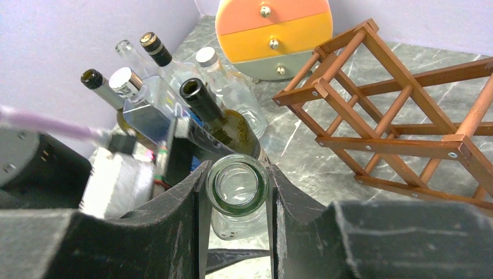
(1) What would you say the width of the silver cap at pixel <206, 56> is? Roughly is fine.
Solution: 3 cm
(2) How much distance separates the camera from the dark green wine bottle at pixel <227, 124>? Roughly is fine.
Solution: 35 cm
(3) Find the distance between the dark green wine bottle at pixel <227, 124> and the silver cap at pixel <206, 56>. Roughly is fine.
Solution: 13 cm
